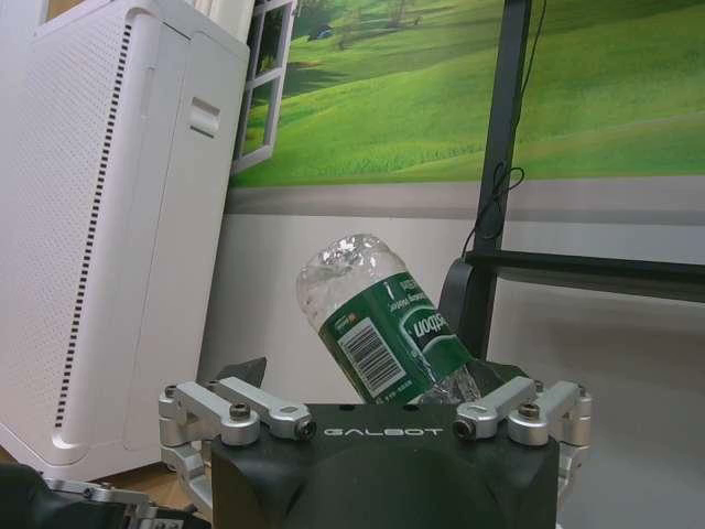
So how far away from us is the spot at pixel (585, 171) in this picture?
Around 0.817 m
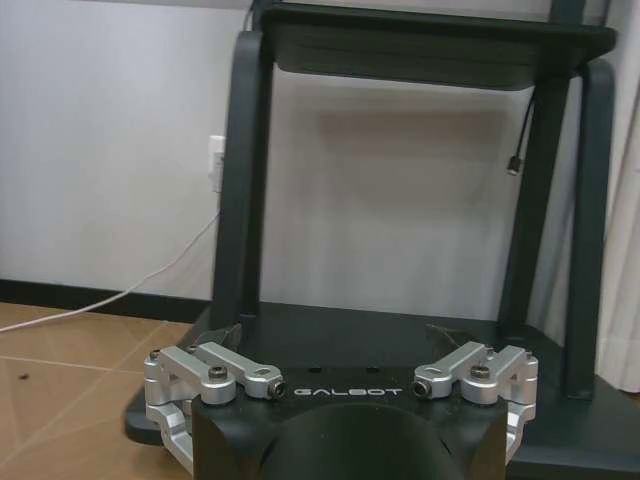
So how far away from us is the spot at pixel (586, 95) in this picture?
Around 0.571 m
